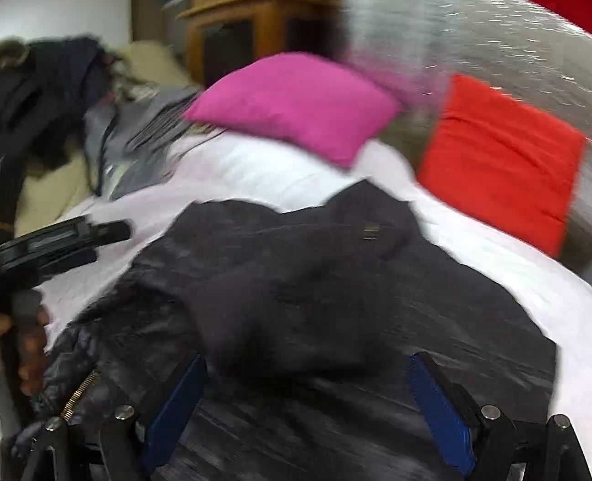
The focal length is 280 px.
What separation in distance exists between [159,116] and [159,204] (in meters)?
0.227

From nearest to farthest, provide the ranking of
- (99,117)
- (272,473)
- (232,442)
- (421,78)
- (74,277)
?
(272,473)
(232,442)
(74,277)
(99,117)
(421,78)

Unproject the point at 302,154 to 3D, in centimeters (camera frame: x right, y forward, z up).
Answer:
(1.1, 49.5, 15.8)

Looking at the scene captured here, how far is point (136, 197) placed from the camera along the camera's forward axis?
532 mm

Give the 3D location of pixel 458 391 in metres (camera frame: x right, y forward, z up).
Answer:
(0.055, 0.073, -0.049)

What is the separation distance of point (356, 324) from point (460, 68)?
74.7 cm

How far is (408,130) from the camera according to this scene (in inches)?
30.45

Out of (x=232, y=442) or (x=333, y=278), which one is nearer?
(x=232, y=442)

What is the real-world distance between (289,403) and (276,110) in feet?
1.469

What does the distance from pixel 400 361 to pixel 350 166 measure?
12.19 inches

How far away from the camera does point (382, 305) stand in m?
0.260

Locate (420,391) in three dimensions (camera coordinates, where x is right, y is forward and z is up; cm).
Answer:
(4.9, 9.1, -5.8)

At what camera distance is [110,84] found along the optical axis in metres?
0.573

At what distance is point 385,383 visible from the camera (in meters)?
0.197

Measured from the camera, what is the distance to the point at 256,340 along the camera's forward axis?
223 mm

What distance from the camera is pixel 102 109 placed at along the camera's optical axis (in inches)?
20.43

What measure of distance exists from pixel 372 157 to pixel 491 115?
366mm

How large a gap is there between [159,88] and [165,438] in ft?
2.911

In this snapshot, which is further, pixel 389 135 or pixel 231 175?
pixel 389 135

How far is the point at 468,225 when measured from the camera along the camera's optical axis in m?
0.457

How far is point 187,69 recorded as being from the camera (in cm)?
85.9

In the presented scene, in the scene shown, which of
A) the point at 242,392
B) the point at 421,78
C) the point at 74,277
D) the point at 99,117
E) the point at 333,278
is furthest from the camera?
the point at 421,78
